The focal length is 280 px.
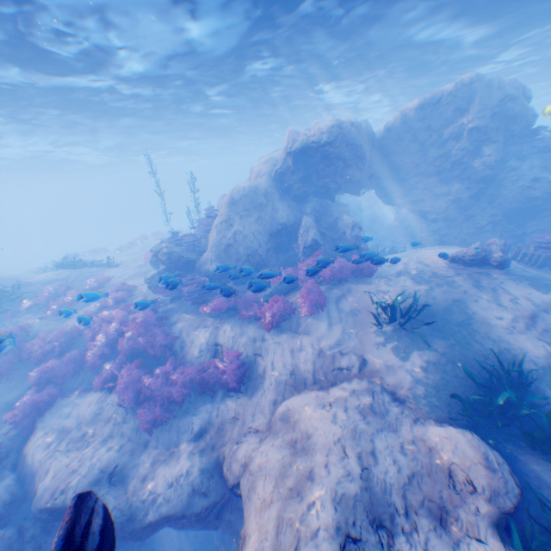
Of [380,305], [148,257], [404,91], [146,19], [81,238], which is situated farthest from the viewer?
[81,238]

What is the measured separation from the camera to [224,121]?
90.5ft

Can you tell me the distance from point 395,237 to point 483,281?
14.7m

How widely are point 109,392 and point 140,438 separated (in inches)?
95.8

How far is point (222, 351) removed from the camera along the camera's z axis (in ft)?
33.1

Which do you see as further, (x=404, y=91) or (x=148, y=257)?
(x=404, y=91)

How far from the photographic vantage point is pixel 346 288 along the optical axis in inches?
417

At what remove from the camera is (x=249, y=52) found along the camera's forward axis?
46.9ft

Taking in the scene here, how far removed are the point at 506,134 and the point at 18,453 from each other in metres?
24.6

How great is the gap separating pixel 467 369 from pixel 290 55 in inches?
678

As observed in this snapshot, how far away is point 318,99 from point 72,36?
18.9 meters

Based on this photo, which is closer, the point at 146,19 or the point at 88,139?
the point at 146,19

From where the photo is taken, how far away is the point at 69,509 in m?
2.46

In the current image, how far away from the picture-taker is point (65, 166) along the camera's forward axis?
4084 centimetres

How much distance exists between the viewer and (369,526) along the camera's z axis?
454cm

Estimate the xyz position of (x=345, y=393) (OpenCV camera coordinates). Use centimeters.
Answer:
(179, 300, 703)

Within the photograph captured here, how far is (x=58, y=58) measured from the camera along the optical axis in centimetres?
1238

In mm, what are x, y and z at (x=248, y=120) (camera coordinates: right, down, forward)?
(-2779, -15926, 28234)

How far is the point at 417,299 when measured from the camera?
9273 millimetres

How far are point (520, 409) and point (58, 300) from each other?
65.7ft

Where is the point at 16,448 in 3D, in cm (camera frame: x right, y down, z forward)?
(-837, 561, 891)

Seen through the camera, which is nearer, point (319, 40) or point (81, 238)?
point (319, 40)

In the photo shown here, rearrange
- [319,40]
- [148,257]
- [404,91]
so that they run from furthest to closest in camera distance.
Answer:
[404,91] > [148,257] > [319,40]
